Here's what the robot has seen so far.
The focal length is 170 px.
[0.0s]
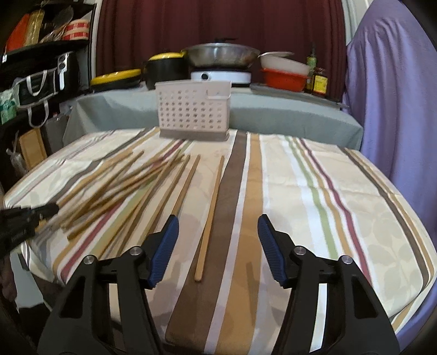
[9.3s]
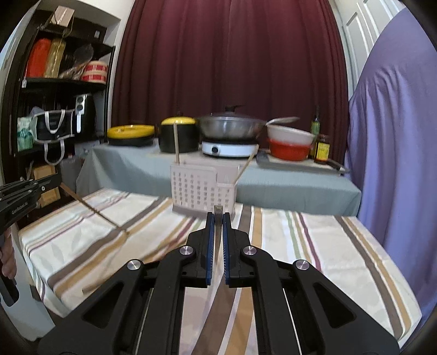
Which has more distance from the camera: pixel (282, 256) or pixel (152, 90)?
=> Pixel (152, 90)
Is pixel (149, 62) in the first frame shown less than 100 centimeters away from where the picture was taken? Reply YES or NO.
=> YES
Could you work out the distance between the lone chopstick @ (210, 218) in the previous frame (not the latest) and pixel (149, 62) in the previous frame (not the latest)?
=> Approx. 72.7 centimeters
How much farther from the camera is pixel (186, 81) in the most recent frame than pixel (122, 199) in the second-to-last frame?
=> 84.1 centimeters
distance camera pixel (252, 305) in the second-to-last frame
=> Approx. 10.4 centimeters
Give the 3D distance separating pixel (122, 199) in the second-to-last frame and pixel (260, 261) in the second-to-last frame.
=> Approx. 19.3 centimeters
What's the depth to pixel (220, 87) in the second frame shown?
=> Approx. 101.9 centimeters
